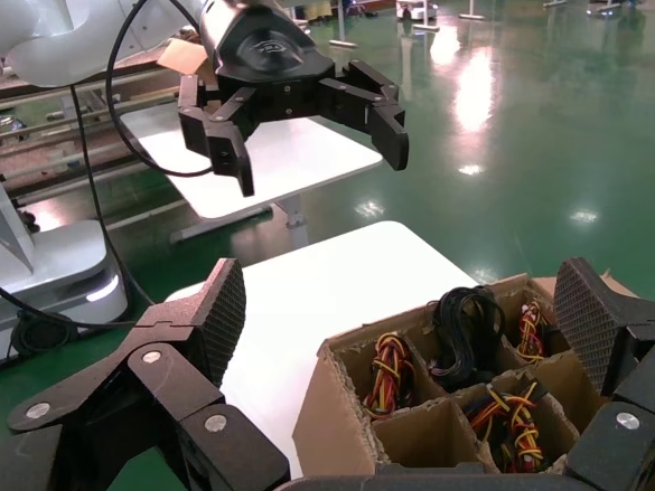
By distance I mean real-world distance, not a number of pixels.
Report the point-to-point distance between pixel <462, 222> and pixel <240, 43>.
Taking depth into account, pixel <462, 222> and pixel <240, 43> are 2.07 m apart.

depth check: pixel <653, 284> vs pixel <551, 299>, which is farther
As for pixel <653, 284> and pixel <551, 299>, the farther away is pixel <653, 284>.

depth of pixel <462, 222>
Pixel <462, 222> appears at a camera distance of 2.28 m.

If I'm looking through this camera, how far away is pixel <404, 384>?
Pixel <404, 384> is at a depth of 0.49 m.

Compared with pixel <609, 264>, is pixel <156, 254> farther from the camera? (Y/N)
Y

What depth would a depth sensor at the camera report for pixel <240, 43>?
The distance from the camera to pixel <240, 43> is 0.34 m.

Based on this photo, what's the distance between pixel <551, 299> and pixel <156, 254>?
distance from pixel <551, 299> to pixel <156, 254> is roughly 2.04 m

